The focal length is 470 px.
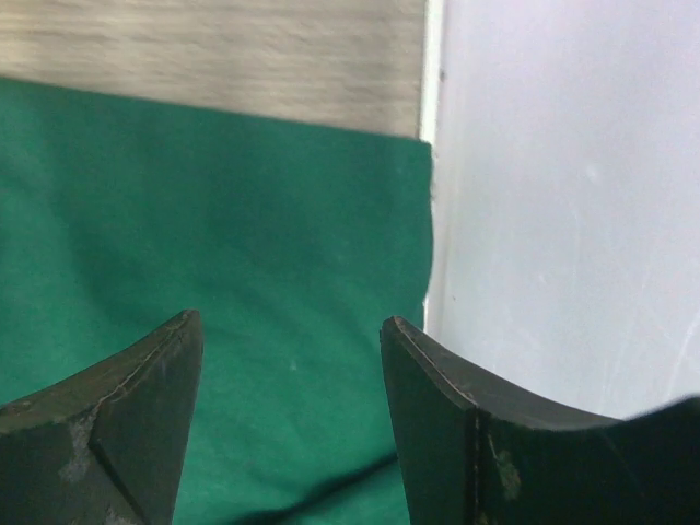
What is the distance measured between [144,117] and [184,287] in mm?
60

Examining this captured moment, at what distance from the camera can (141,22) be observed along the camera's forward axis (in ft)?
0.452

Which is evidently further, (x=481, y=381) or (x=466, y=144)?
(x=466, y=144)

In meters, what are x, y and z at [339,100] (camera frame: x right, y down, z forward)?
(-0.004, -0.059, 0.174)

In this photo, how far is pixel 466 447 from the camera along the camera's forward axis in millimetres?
77

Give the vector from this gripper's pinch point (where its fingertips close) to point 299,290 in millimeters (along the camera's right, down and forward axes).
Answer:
(-2, -9, 42)

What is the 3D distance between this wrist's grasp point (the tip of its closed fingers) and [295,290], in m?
0.042

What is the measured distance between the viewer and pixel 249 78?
0.517ft

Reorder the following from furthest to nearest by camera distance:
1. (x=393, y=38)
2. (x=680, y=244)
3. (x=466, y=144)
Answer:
(x=466, y=144) → (x=393, y=38) → (x=680, y=244)

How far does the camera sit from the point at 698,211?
0.484ft

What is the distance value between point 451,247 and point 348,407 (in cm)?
8.7

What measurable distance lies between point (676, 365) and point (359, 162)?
0.410 ft

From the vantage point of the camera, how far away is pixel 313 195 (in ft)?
0.593

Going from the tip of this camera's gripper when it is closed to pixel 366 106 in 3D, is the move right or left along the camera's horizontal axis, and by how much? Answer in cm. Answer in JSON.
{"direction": "right", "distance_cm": 2.5}

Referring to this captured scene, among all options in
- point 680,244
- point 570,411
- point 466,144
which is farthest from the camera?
point 466,144

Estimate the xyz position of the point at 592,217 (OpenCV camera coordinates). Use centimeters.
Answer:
(8.5, -1.6, 17.7)

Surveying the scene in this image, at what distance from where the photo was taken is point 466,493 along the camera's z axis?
0.077 metres

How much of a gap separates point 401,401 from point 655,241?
0.330 ft

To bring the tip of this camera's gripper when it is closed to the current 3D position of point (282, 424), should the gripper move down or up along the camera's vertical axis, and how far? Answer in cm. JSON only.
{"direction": "down", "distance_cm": 5.2}

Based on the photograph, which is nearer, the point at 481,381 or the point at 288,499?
the point at 481,381

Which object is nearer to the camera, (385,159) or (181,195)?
(181,195)

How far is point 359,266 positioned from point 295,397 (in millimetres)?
64

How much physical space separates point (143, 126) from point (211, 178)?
0.028m

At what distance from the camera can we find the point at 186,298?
0.169 m

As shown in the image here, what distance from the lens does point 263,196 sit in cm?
17.2

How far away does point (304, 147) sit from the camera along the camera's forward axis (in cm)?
17.4

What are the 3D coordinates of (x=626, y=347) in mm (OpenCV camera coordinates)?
(95, 29, 173)
